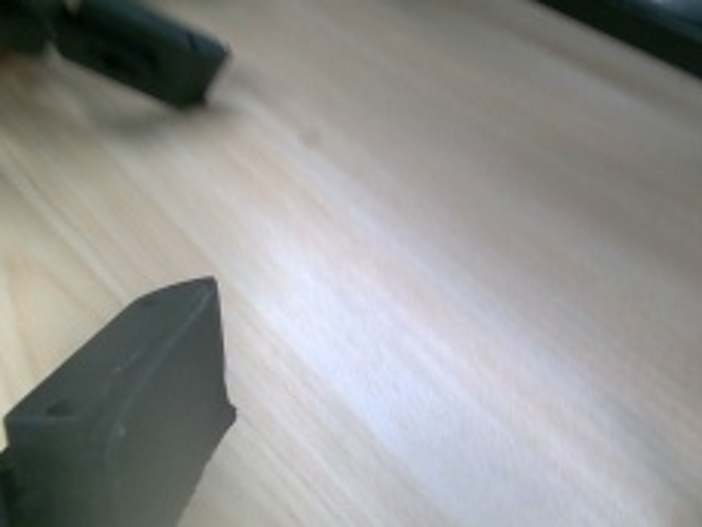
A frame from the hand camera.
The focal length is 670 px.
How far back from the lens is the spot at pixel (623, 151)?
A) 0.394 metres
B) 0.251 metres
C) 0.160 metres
C
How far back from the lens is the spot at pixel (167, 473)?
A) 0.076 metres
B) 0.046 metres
A
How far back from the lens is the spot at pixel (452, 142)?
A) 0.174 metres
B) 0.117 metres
A
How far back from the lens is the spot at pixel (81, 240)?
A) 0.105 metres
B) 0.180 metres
B
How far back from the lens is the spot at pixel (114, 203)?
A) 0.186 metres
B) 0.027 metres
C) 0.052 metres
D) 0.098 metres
A
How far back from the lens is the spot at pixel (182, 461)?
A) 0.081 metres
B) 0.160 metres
A
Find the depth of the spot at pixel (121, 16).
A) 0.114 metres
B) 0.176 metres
B
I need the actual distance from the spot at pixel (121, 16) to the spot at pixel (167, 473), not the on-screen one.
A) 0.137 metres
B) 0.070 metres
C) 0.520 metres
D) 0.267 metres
A
